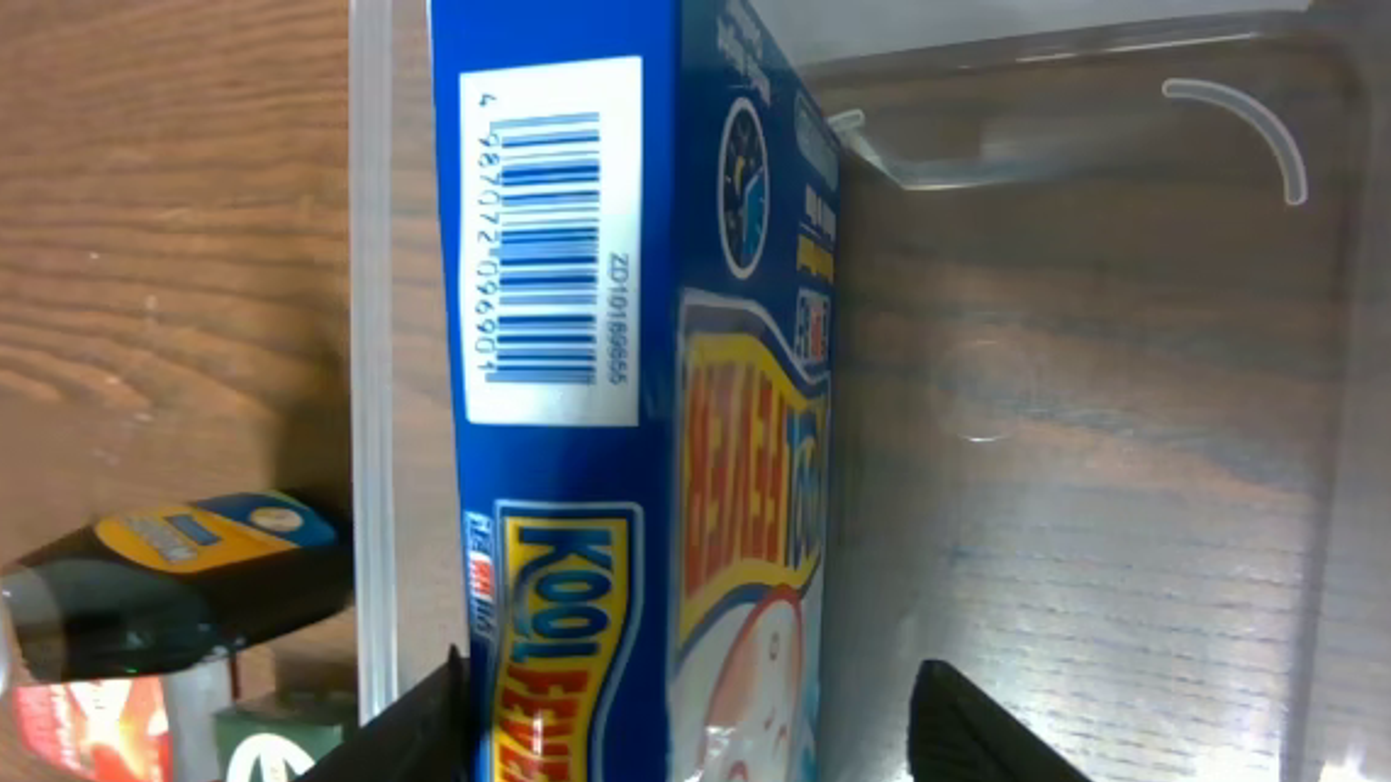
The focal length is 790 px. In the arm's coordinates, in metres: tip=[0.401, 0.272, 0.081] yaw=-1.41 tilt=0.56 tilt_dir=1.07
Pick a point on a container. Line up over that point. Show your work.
Container: at (1160, 388)
Going straight down, the gripper lands at: (695, 725)
Error right in the picture ≈ 0.053 m
Error up in the picture ≈ 0.039 m
Picture right, in the arm's axes = (cos(yaw), sin(yaw)) = (cos(-1.41), sin(-1.41)) = (0.160, -0.987)
Picture up, in the arm's axes = (-sin(yaw), cos(yaw)) = (0.987, 0.160)
Move = error right × picture right + error up × picture up = 0.053 × (0.160, -0.987) + 0.039 × (0.987, 0.160) = (0.047, -0.046) m
New position = tip + move = (0.401, 0.272) + (0.047, -0.046) = (0.448, 0.226) m
Length of the move = √(0.047² + (-0.046)²) = 0.066 m
Lined up before moving (within 0.02 m)? 0.066 ≥ 0.02, so no
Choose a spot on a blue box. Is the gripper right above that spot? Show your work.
Blue box: at (641, 149)
Going straight down, the gripper lands at: (695, 725)
Error right in the picture ≈ 0.004 m
Error up in the picture ≈ 0.062 m
Picture right, in the arm's axes = (cos(yaw), sin(yaw)) = (cos(-1.41), sin(-1.41)) = (0.160, -0.987)
Picture up, in the arm's axes = (-sin(yaw), cos(yaw)) = (0.987, 0.160)
Move = error right × picture right + error up × picture up = 0.004 × (0.160, -0.987) + 0.062 × (0.987, 0.160) = (0.062, 0.006) m
New position = tip + move = (0.401, 0.272) + (0.062, 0.006) = (0.463, 0.278) m
Length of the move = √(0.062² + 0.006²) = 0.062 m
Lined up (within 0.02 m)? 0.062 ≥ 0.02, so no
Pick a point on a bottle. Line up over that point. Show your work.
Bottle: at (181, 583)
Going straight down, the gripper lands at: (695, 725)
Error right in the picture ≈ -0.158 m
Error up in the picture ≈ -0.012 m, after correcting for the viewing angle (in raw pixels, the point is above the landing spot)
Picture right, in the arm's axes = (cos(yaw), sin(yaw)) = (cos(-1.41), sin(-1.41)) = (0.160, -0.987)
Picture up, in the arm's axes = (-sin(yaw), cos(yaw)) = (0.987, 0.160)
Move = error right × picture right + error up × picture up = -0.158 × (0.160, -0.987) + (-0.012) × (0.987, 0.160) = (-0.037, 0.154) m
New position = tip + move = (0.401, 0.272) + (-0.037, 0.154) = (0.364, 0.426) m
Length of the move = √((-0.037)² + 0.154²) = 0.158 m
Lined up before moving (within 0.02 m)? 0.158 ≥ 0.02, so no
